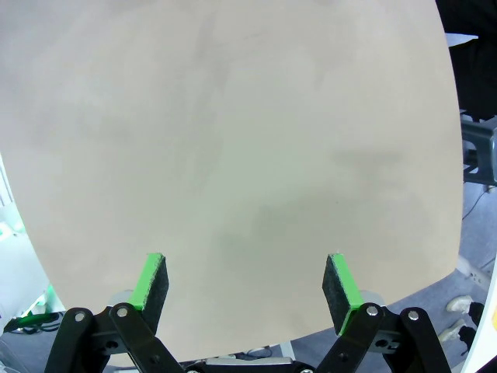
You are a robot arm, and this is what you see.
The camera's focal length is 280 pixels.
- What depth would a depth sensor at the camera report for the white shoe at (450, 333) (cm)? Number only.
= 161.8
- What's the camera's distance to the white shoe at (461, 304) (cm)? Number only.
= 156.1
